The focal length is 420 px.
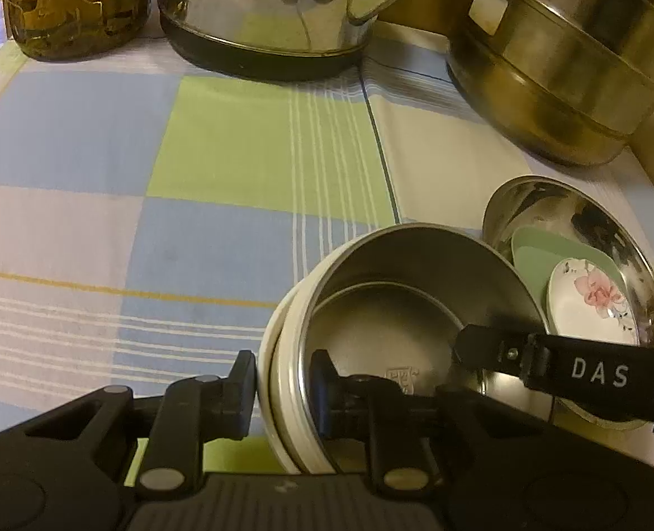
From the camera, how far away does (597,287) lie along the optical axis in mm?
294

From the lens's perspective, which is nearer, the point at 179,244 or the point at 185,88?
the point at 179,244

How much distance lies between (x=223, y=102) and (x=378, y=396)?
0.989ft

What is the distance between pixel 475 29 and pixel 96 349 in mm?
431

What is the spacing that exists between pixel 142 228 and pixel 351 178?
0.522 ft

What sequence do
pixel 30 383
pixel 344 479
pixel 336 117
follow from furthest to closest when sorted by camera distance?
pixel 336 117 → pixel 30 383 → pixel 344 479

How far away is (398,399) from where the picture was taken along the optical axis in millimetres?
95

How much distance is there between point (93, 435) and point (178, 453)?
0.017m

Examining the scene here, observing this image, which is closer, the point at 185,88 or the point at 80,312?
the point at 80,312

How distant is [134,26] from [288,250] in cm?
29.1

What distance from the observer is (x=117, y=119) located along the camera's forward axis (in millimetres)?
286

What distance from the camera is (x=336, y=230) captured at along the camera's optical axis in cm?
28.4

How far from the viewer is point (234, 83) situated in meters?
0.345

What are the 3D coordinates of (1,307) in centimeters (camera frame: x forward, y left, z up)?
(18.6, 18.6, -2.6)

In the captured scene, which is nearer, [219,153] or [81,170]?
[81,170]

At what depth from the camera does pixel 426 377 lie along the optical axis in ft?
0.626

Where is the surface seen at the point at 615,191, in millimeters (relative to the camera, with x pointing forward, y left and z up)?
(421, -361, 89)

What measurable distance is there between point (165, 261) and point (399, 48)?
388 millimetres

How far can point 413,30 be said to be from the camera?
1.645 ft

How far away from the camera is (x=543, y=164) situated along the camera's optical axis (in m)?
0.397

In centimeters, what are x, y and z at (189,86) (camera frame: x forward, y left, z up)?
(32.8, 11.8, 15.8)

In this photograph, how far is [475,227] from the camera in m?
0.317

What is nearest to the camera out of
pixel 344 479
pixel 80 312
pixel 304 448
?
pixel 344 479
